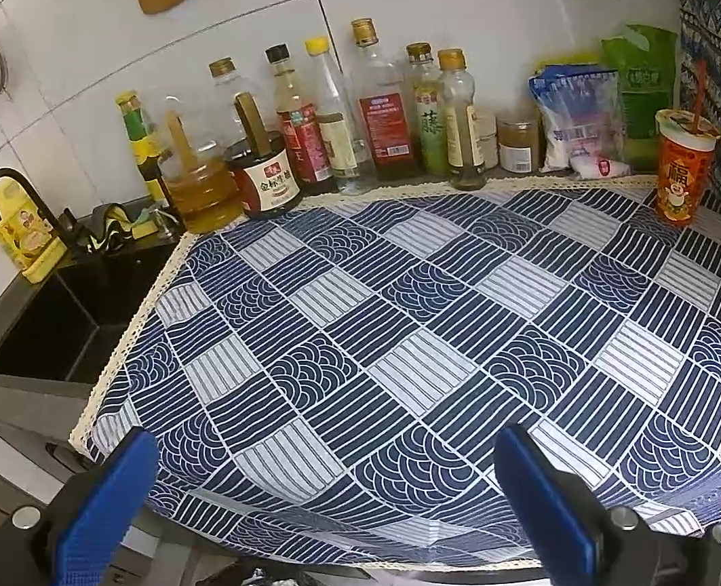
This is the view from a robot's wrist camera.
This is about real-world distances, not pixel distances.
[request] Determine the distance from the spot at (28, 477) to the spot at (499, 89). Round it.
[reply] I'd say 49 inches.
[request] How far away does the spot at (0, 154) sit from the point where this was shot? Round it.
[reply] Roughly 26 inches.
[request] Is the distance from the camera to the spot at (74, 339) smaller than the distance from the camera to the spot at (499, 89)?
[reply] No
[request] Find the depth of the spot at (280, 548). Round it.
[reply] About 19 inches from the camera.
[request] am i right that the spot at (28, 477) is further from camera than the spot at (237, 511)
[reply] Yes
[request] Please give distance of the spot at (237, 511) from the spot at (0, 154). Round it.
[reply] About 37 inches apart.
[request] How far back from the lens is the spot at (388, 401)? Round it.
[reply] I'd estimate 14 inches.
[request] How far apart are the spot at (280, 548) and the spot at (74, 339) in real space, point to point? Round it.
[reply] Just about 27 inches.
